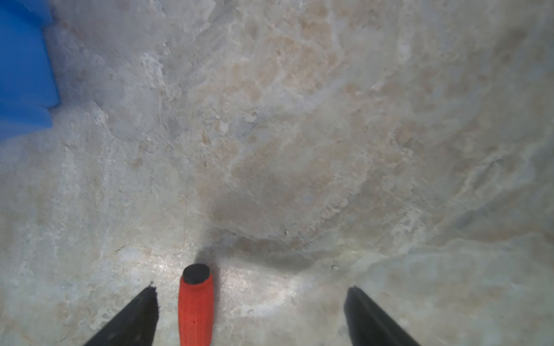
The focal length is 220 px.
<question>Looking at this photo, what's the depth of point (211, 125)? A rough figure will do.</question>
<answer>5 inches</answer>
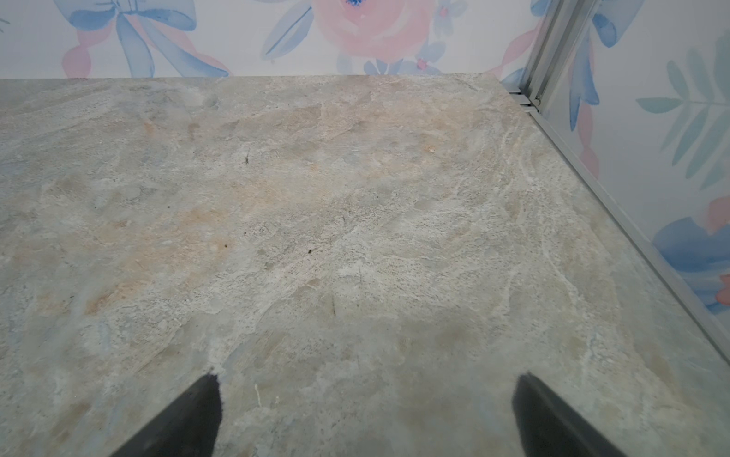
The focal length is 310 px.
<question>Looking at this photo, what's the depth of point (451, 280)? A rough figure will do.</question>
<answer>9 inches</answer>
